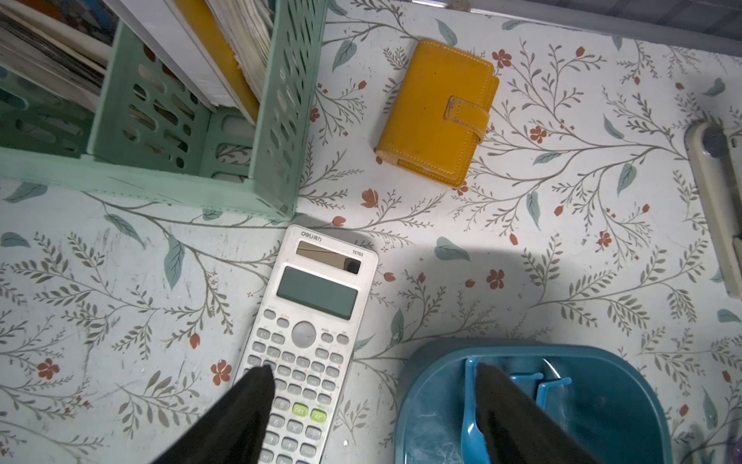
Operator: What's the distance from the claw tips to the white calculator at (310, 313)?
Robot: About 11.2 cm
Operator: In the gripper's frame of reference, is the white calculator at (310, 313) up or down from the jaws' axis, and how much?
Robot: 5.3 cm down
